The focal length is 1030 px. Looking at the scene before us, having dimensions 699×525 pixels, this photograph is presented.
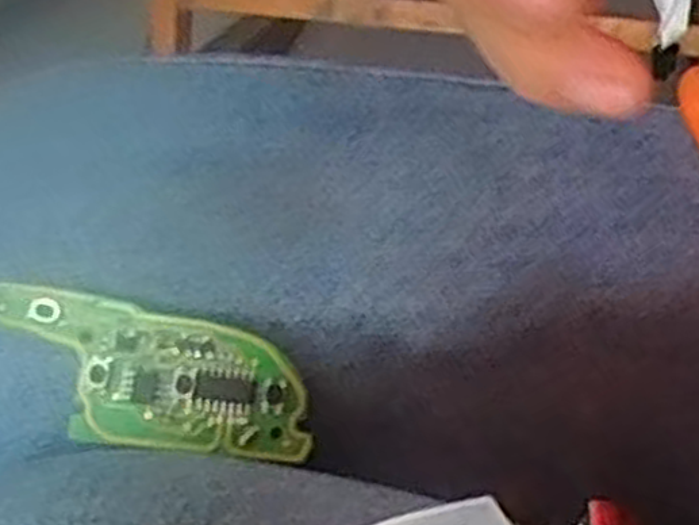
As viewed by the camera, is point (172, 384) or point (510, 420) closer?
point (172, 384)

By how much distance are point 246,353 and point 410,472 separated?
39 millimetres

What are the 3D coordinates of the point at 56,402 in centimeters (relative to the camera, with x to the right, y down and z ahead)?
(-4.9, 2.3, 17.6)

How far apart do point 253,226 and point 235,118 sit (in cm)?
2.3

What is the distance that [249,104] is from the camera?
19.5 cm

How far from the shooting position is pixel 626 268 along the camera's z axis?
199 mm

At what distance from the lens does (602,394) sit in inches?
7.73

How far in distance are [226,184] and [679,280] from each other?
9.1 centimetres

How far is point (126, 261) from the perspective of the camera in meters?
0.175

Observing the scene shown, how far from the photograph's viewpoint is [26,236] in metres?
0.177

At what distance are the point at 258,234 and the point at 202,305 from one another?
0.016 meters

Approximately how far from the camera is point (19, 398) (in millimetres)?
177

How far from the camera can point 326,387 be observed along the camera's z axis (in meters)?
0.180

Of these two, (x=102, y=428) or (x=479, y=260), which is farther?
(x=479, y=260)

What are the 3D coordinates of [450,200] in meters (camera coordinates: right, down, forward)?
(0.019, -0.011, 0.192)

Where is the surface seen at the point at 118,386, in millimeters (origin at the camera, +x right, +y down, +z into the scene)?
(-37, 20, 167)

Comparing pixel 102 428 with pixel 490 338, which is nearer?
pixel 102 428

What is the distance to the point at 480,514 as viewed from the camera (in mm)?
101

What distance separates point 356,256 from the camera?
0.183 metres

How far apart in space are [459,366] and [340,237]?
0.104ft
